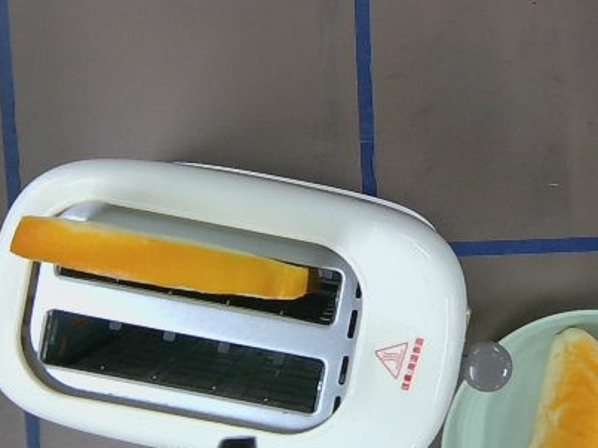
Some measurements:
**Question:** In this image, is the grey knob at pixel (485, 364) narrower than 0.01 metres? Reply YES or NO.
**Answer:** NO

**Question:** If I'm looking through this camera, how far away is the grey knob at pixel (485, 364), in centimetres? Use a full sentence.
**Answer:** The grey knob at pixel (485, 364) is at a depth of 33.6 centimetres.

